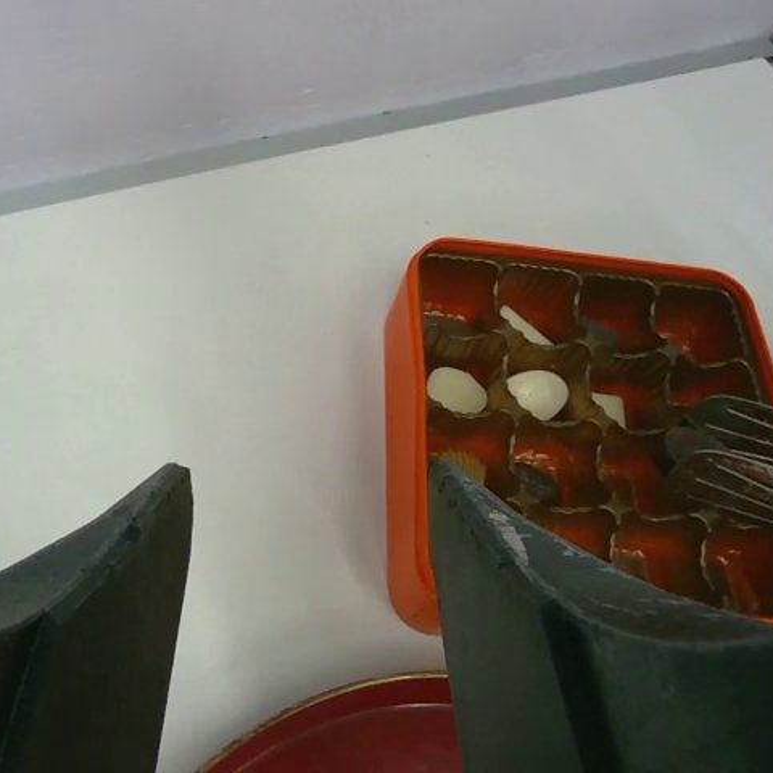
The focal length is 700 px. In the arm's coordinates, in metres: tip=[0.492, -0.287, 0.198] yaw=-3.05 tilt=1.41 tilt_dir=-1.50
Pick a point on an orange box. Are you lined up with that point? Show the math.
Orange box: pixel (651, 329)
Where the gripper would land if it went straight down: (267, 638)
Gap right in the picture ≈ 0.193 m
Gap up in the picture ≈ 0.147 m
Picture right, in the arm's axes = (cos(yaw), sin(yaw)) = (cos(-3.05), sin(-3.05)) = (-0.996, -0.091)
Picture up, in the arm's axes = (-sin(yaw), cos(yaw)) = (0.091, -0.996)
Move = gap right × picture right + gap up × picture up = 0.193 × (-0.996, -0.091) + 0.147 × (0.091, -0.996) = (-0.179, -0.164) m
Target = tip + move = (0.492, -0.287) + (-0.179, -0.164) = (0.313, -0.451) m
Length of the move = √((-0.179)² + (-0.164)²) = 0.243 m
Lined up (within 0.02 m)? 0.243 ≥ 0.02, so no
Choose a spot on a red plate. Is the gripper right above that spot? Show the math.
Red plate: pixel (376, 725)
Where the gripper would land if it went straight down: (267, 638)
Gap right in the picture ≈ 0.046 m
Gap up in the picture ≈ -0.035 m
Picture right, in the arm's axes = (cos(yaw), sin(yaw)) = (cos(-3.05), sin(-3.05)) = (-0.996, -0.091)
Picture up, in the arm's axes = (-sin(yaw), cos(yaw)) = (0.091, -0.996)
Move = gap right × picture right + gap up × picture up = 0.046 × (-0.996, -0.091) + (-0.035) × (0.091, -0.996) = (-0.049, 0.031) m
Target = tip + move = (0.492, -0.287) + (-0.049, 0.031) = (0.443, -0.256) m
Length of the move = √((-0.049)² + 0.031²) = 0.058 m
Lined up (within 0.02 m)? 0.058 ≥ 0.02, so no
